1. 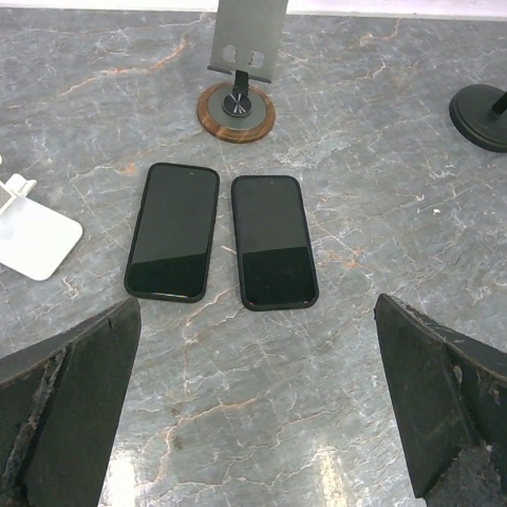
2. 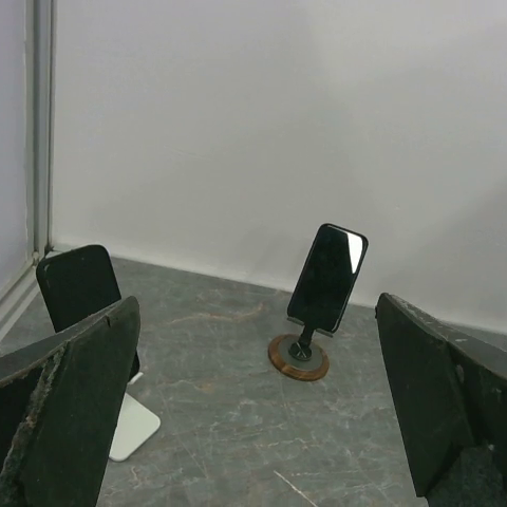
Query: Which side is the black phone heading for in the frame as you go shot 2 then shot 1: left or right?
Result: Left
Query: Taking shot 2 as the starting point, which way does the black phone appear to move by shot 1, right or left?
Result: Left
